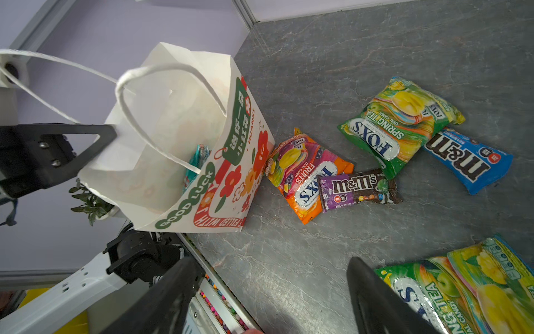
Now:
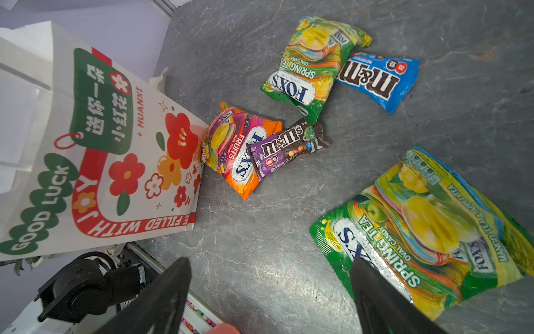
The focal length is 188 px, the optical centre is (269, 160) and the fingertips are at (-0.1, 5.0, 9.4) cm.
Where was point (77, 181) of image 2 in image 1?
[211, 184]
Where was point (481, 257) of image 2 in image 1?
out of view
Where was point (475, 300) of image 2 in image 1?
out of view
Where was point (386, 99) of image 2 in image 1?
[471, 181]
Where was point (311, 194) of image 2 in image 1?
[372, 242]
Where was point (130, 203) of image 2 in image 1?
[223, 204]
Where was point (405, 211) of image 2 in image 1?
[480, 295]
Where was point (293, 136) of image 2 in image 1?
[366, 183]
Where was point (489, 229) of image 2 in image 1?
out of view
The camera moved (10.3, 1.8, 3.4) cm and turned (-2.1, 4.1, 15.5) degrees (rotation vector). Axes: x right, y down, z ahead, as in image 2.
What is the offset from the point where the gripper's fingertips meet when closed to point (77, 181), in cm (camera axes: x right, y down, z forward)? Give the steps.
In image 1: (211, 184)
Lens distortion: small
Without the rotation = (211, 184) rotated by (2.1, -4.1, -15.5) degrees = (204, 194)
Disparity in x = 204 - 77 = 127 px
Pixels from centre = 204 - 269 = -65 px
Depth = (focal length * move right - pixels from centre * move ahead) / disparity = (188 * 10.3 - (-65) * 3.4) / 127 = (1936.4 - (-221)) / 127 = 2157.4 / 127 = 17.0 cm
Right of the camera ≈ -17.5 cm
Down from the camera ≈ 1.8 cm
From the fingertips = (right, down, depth) - fingertips = (-17.5, 1.8, 17.0) - (-0.1, 5.0, 9.4) = (-17.4, -3.2, 7.6) cm
Is that point where the fingertips would close? no
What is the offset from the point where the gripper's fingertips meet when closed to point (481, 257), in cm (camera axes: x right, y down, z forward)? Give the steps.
In image 1: out of view, so can't triangulate
Depth ≈ 15.6 cm
Right of the camera ≈ 17.6 cm
Down from the camera ≈ 7.5 cm
From the fingertips = (right, down, depth) - fingertips = (17.6, 7.5, 15.6) - (-0.1, 5.0, 9.4) = (17.7, 2.5, 6.2) cm
Is that point where the fingertips would close? no
